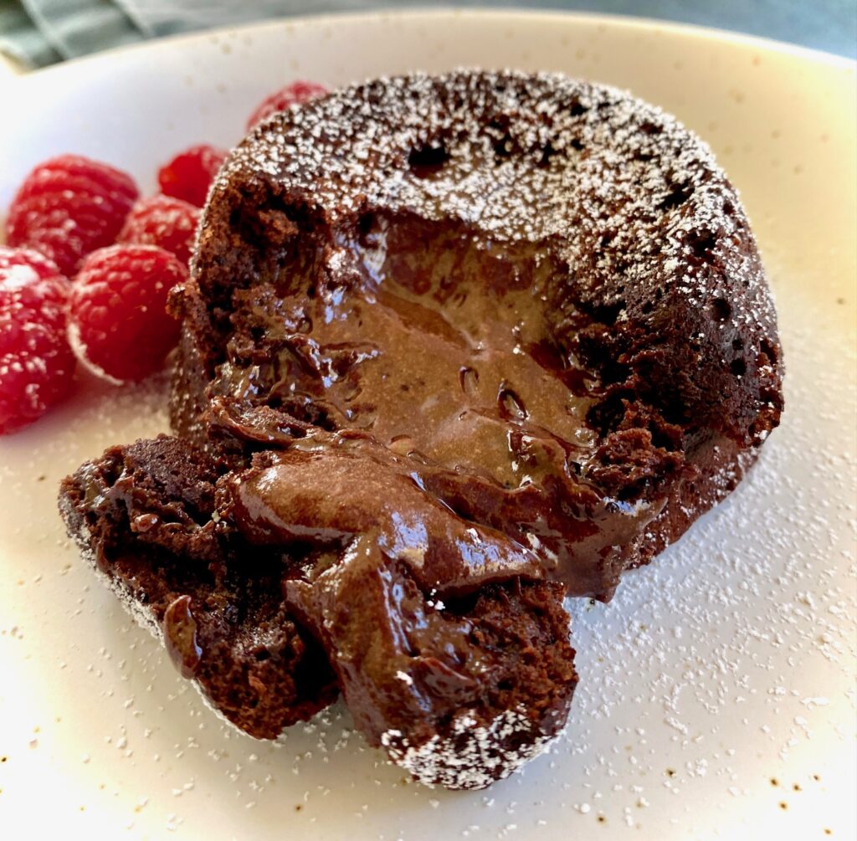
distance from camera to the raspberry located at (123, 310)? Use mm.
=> around 188mm
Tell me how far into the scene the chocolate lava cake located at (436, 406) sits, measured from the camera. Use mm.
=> around 162mm
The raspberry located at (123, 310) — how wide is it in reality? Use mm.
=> around 20mm
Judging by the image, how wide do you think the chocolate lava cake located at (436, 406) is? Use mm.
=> around 69mm
